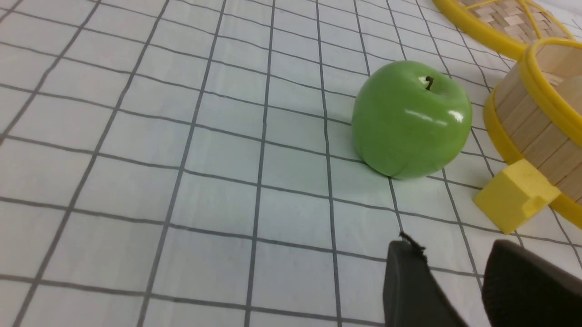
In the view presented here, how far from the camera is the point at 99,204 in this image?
0.709 feet

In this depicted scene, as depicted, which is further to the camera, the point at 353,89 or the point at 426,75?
the point at 353,89

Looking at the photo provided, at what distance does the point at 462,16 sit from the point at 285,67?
0.296m

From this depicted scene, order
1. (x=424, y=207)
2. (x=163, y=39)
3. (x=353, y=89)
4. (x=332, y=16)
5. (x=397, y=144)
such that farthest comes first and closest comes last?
1. (x=332, y=16)
2. (x=353, y=89)
3. (x=163, y=39)
4. (x=424, y=207)
5. (x=397, y=144)

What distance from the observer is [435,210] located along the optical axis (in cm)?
28.8

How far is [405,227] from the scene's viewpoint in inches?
10.60

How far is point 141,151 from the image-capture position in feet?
0.811

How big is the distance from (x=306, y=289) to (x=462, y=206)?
0.481 feet

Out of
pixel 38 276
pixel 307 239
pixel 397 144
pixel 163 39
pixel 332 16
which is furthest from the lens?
pixel 332 16

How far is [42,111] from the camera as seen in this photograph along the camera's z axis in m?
0.246

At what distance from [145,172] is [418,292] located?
0.617ft

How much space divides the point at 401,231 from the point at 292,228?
2.93 inches

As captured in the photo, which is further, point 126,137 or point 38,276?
point 126,137

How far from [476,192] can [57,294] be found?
0.921ft

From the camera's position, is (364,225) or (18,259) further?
(364,225)

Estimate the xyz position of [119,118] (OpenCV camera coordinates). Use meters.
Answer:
(-0.110, -0.031, 0.259)

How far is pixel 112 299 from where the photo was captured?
187 millimetres

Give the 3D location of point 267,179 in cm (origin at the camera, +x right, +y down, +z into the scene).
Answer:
(-1.7, 0.7, 26.2)

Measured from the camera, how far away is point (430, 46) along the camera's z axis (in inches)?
18.53

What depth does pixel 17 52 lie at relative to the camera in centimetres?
27.2

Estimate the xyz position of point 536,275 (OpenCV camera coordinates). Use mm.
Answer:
(57, 25, 97)

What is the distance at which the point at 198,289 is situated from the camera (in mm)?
201

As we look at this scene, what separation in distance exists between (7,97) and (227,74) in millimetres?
145
